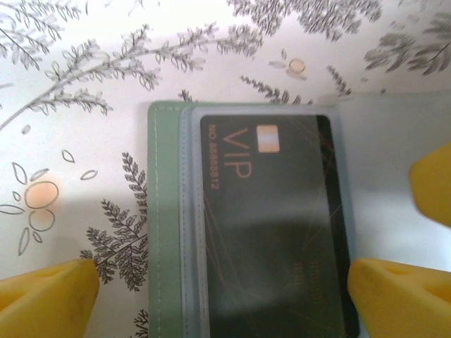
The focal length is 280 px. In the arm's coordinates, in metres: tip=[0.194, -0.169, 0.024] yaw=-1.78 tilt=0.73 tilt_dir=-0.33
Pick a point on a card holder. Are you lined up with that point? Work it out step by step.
Card holder: pixel (165, 232)
Where the gripper would land if it went straight down: (232, 269)
Gap right in the image: about -0.024 m
Gap up in the image: about 0.012 m
Image right, in the arm's axes = (cos(yaw), sin(yaw)) = (cos(-1.78), sin(-1.78)) = (-0.208, -0.978)
Image up, in the arm's axes = (-sin(yaw), cos(yaw)) = (0.978, -0.208)
Move = gap right * image right + gap up * image up = -0.024 * (-0.208, -0.978) + 0.012 * (0.978, -0.208) = (0.017, 0.021) m
Goal = tip + move = (0.194, -0.169) + (0.017, 0.021) = (0.211, -0.148) m
Length of the move = sqrt(0.017^2 + 0.021^2) = 0.027 m
Lined up (within 0.02 m)? 0.027 >= 0.02, so no
